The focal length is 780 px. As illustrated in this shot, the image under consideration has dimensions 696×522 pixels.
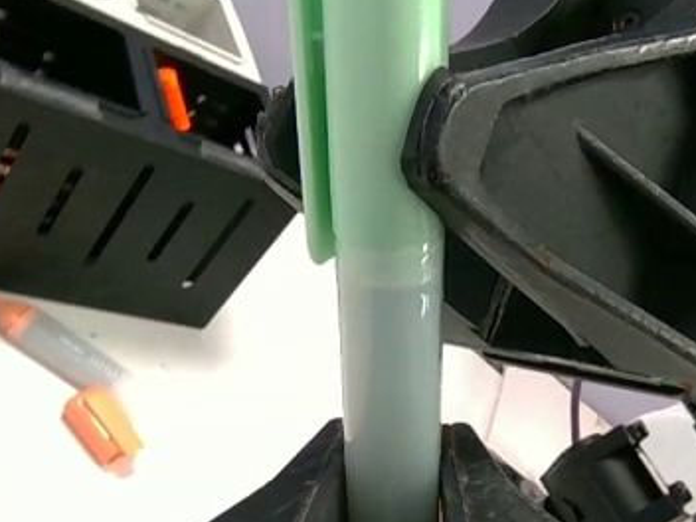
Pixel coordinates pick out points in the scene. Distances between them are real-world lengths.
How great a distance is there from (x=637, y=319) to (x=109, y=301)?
0.408m

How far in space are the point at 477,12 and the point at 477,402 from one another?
341 millimetres

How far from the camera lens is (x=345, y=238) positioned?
101 mm

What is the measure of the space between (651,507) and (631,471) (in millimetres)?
25

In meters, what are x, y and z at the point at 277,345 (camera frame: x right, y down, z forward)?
(-0.050, 0.062, 0.568)

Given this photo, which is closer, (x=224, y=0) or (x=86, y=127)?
(x=86, y=127)

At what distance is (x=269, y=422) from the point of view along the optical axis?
506 mm

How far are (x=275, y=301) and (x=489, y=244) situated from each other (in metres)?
0.506

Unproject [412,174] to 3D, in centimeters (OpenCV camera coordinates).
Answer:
(0.8, -1.0, 9.5)

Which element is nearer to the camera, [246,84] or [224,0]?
[246,84]

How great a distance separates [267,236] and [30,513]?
203 millimetres

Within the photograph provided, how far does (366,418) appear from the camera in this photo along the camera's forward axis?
0.109 m

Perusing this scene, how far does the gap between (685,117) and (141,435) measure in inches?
14.41

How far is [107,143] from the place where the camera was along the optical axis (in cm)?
40.0

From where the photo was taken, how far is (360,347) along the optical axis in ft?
0.347

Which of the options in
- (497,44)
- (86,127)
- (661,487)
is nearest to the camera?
(497,44)

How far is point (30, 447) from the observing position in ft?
1.287

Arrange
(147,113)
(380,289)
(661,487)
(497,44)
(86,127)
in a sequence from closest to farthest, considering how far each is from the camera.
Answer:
(380,289)
(497,44)
(86,127)
(147,113)
(661,487)

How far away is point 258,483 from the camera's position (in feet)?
1.518

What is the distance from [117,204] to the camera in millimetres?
431

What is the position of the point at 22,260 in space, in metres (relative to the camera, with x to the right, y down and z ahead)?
(-0.175, 0.001, 0.440)

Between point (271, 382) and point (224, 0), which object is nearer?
point (271, 382)

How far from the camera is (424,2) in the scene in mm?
93
